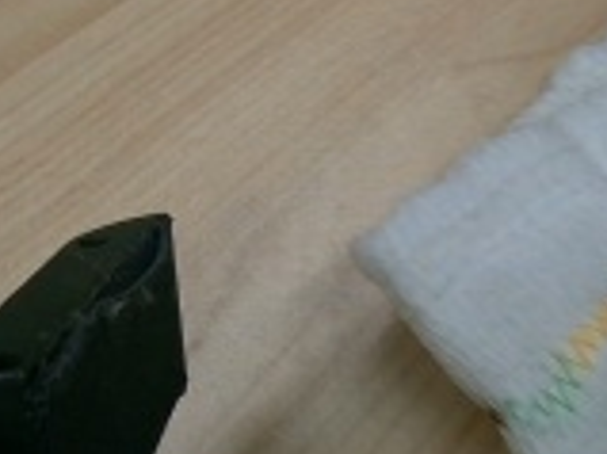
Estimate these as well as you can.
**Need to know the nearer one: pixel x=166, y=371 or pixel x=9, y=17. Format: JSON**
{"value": "pixel x=166, y=371"}

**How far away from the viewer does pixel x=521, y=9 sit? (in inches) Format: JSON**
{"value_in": 6.0}

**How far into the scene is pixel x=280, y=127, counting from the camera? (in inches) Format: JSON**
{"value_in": 5.7}

